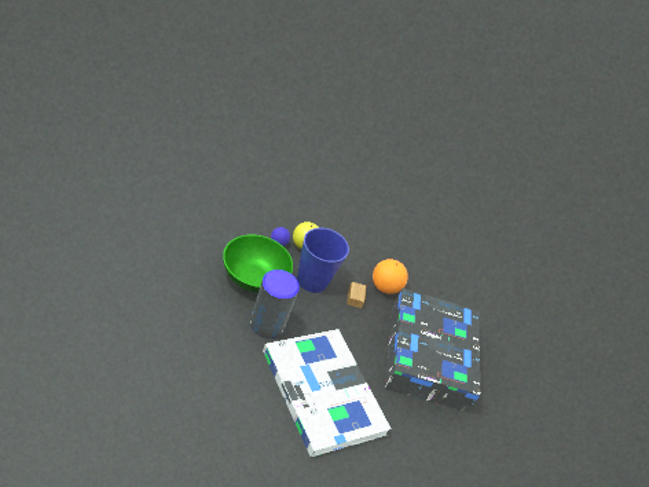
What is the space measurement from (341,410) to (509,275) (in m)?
0.60

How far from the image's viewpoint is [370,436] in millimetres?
1191

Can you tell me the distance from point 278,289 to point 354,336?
0.22 metres

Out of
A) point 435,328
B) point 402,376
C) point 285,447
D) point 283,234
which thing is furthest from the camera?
point 283,234

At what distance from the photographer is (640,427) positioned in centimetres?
139.0

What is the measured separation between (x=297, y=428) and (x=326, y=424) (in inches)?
1.96

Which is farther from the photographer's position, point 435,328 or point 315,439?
point 435,328

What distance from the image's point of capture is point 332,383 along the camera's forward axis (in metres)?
1.23

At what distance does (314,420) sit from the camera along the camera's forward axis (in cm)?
116.8

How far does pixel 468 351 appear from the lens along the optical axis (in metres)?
1.32

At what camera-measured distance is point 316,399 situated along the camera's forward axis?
119.9cm

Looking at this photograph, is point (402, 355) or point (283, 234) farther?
point (283, 234)

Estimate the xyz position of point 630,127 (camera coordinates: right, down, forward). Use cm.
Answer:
(95.9, -35.9, 226.6)

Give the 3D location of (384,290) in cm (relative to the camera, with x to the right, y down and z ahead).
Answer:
(12.2, 9.8, 143.0)

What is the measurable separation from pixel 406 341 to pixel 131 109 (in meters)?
0.84

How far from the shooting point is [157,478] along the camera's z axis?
1.05 meters

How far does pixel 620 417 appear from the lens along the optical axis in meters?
1.39
